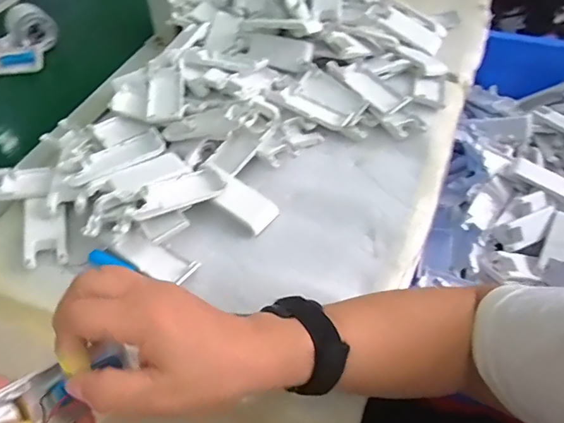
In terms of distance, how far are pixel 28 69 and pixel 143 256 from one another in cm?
39.3

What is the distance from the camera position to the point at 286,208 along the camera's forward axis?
491 millimetres

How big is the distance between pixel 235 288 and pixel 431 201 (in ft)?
0.724

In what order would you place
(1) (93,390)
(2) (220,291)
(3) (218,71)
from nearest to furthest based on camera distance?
1. (1) (93,390)
2. (2) (220,291)
3. (3) (218,71)

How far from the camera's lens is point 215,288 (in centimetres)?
43.8

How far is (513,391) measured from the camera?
1.021 ft

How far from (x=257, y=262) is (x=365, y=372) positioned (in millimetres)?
158

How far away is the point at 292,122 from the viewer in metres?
0.551

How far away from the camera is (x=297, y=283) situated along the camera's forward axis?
44.4cm

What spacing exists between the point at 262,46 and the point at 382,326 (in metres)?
0.407

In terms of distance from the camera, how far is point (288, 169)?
517 mm

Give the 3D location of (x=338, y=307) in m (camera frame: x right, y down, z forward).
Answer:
(0.040, 0.068, 0.339)

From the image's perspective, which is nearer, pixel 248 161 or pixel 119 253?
pixel 119 253

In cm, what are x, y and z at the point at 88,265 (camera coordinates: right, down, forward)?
(-18.5, 5.2, 44.3)

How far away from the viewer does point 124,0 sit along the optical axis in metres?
0.953

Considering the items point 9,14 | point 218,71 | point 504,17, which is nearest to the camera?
point 218,71

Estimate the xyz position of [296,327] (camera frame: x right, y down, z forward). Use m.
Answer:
(0.009, 0.074, 0.303)

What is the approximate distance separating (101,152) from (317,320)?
0.310m

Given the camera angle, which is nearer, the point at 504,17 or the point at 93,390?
the point at 93,390

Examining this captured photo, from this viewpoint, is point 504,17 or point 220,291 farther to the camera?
point 504,17

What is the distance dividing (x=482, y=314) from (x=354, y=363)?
94 millimetres

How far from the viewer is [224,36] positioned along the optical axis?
2.013ft

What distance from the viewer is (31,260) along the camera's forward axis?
0.439 meters
